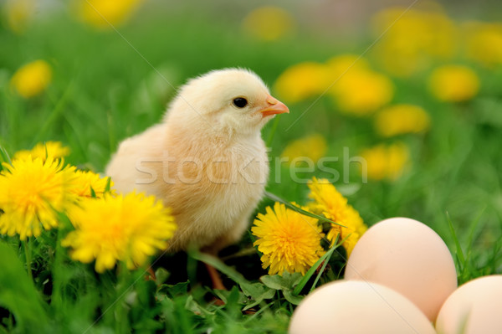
[request] How much is the width of the chick at pixel (x=203, y=157)? No need to be exact.
[reply] about 2 inches
[request] Estimate the camera's range to the egg at pixel (x=406, y=262). No need to be exact.
[reply] about 11 inches
[request] Which has the larger depth value, the yellow dandelion flower at pixel (x=118, y=229) or the blade of grass at pixel (x=300, y=209)?
[reply] the blade of grass
